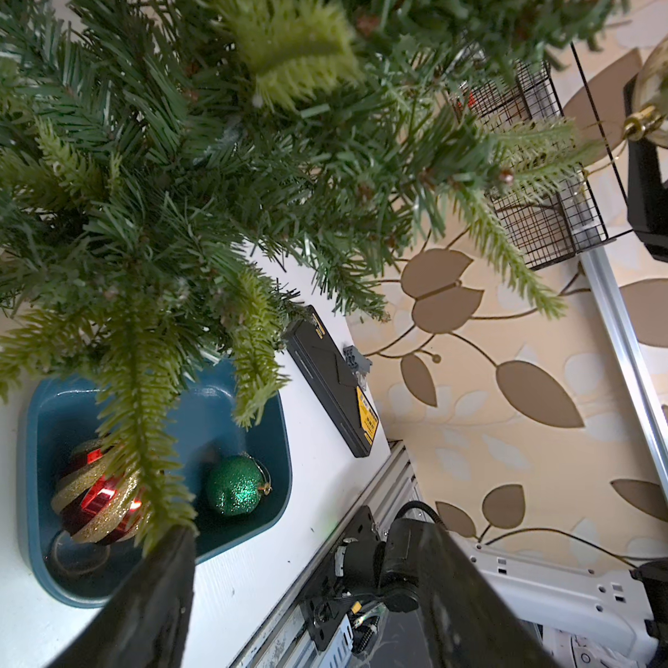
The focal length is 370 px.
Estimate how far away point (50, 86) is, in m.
0.16
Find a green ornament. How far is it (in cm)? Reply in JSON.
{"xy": [237, 483], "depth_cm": 36.8}
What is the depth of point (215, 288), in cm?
14.1
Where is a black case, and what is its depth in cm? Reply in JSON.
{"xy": [318, 358], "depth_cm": 58.9}
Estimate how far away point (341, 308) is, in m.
0.22
